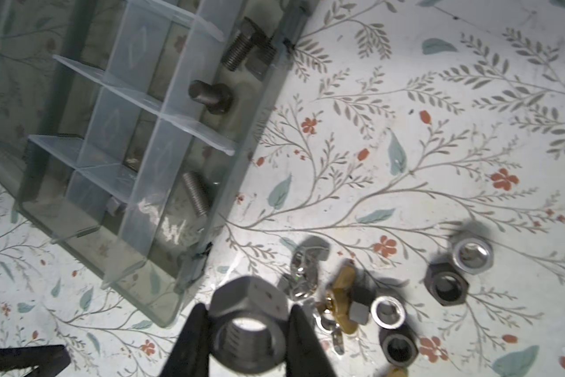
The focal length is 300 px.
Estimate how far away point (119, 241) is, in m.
0.24
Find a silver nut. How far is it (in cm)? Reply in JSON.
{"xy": [471, 252], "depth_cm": 20.8}
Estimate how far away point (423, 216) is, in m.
0.22
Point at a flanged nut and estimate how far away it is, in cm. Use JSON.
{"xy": [445, 283], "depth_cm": 20.9}
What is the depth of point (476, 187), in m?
0.21
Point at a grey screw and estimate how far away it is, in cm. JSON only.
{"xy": [213, 96], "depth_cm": 24.3}
